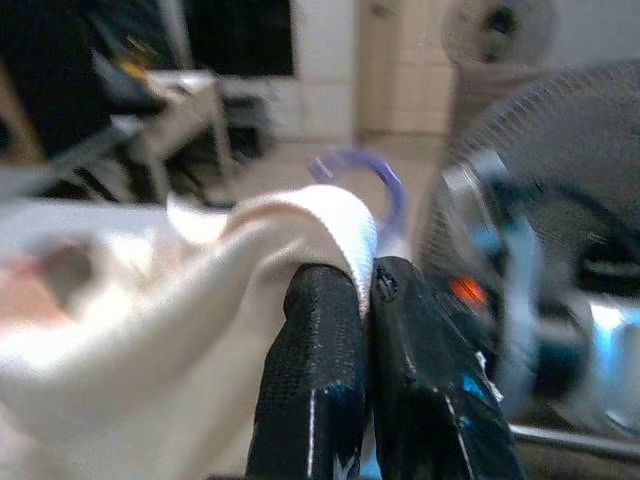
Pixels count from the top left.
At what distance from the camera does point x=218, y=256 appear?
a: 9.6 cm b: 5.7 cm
a: 9.6 cm

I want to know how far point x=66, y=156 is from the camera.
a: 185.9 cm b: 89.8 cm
b: 89.8 cm

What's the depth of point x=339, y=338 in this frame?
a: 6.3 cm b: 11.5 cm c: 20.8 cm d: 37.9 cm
a: 6.3 cm

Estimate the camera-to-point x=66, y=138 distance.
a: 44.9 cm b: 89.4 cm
b: 89.4 cm

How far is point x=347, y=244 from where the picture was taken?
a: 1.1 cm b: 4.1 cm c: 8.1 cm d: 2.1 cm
c: 8.1 cm

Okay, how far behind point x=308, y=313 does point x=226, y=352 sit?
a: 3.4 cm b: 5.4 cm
a: 3.4 cm

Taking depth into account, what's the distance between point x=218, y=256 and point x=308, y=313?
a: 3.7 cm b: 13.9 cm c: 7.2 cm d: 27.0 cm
a: 3.7 cm

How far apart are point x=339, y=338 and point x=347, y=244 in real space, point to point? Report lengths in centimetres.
2.3 cm.

